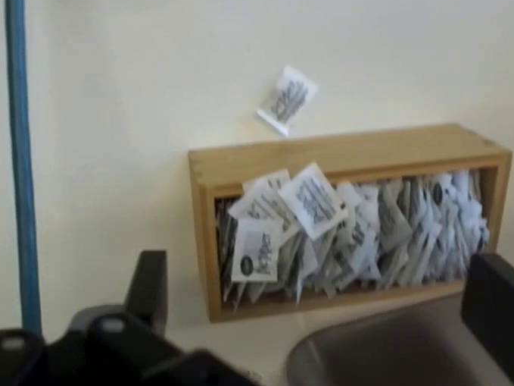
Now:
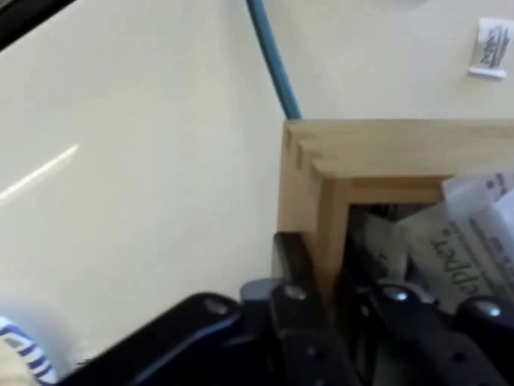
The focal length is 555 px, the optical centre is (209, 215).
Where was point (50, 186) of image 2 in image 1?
out of view
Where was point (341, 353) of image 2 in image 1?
on the gripper
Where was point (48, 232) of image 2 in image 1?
out of view
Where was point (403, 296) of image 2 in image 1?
on the gripper
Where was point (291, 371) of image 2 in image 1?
on the gripper
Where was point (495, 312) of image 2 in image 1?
on the gripper
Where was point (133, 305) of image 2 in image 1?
out of view
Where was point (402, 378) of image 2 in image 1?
on the gripper
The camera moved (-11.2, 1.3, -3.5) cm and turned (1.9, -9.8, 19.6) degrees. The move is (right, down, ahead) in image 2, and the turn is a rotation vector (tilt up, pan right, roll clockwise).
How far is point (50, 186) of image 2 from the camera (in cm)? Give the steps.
Match in image 1: out of view, so can't triangulate
Estimated depth ≈ 35.8 cm
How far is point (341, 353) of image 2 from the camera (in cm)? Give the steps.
Match in image 1: it moves with the camera, so can't triangulate
Estimated depth ≈ 9.8 cm
